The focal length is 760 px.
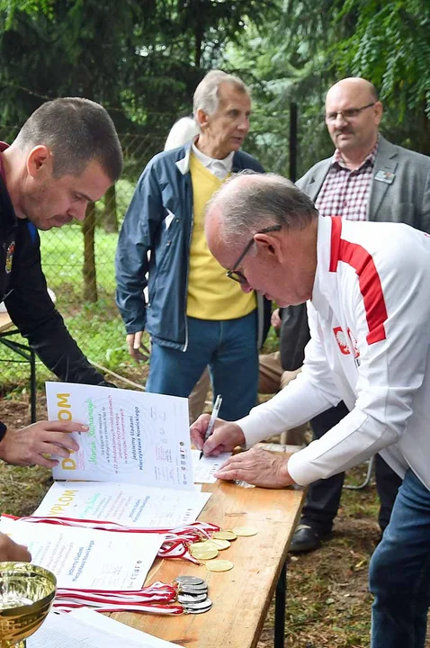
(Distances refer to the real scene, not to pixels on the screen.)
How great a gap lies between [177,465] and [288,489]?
1.01 ft

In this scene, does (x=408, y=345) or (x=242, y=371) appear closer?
(x=408, y=345)

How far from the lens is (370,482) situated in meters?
4.45

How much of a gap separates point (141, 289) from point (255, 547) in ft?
6.80

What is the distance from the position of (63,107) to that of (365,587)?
2.39 m

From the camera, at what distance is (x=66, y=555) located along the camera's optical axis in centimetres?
160

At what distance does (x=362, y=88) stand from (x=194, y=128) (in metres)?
0.95

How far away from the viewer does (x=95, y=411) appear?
1931 millimetres

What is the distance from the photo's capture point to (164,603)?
145 centimetres

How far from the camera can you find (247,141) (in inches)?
279

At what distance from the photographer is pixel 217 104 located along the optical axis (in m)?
3.47

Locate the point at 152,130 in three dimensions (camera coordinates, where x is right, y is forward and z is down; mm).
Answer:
(-579, 7078, -1796)

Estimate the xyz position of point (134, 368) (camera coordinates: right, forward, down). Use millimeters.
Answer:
(-685, 6500, 379)

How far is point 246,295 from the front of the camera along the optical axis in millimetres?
3549

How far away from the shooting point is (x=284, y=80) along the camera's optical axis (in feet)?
26.0

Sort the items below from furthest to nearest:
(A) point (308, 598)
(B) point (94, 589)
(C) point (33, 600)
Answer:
(A) point (308, 598) > (B) point (94, 589) > (C) point (33, 600)

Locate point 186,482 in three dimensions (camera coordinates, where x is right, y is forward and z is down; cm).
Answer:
(-7, 197, 41)

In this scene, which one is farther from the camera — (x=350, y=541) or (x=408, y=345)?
(x=350, y=541)

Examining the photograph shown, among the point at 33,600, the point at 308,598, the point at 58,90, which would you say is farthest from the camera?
the point at 58,90

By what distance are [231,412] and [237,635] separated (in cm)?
236

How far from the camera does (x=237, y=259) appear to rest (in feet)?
6.31

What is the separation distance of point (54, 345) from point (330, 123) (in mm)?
1880

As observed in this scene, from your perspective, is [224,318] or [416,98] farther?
[416,98]
